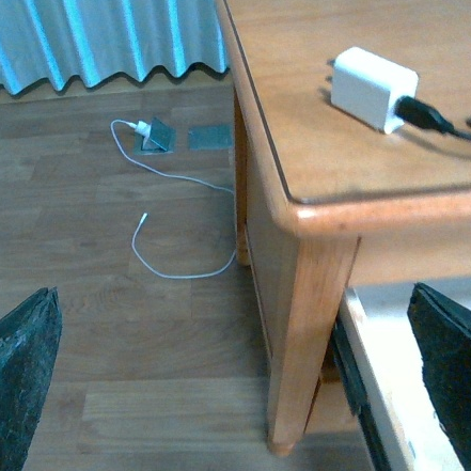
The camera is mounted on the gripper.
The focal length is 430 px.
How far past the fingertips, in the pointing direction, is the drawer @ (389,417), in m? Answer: 0.095
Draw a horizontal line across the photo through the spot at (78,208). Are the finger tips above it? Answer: no
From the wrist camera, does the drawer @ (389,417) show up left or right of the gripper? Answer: right
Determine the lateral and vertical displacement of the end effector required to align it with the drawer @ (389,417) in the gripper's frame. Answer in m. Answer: right: 0.123, down: 0.177
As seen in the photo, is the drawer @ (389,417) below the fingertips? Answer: yes
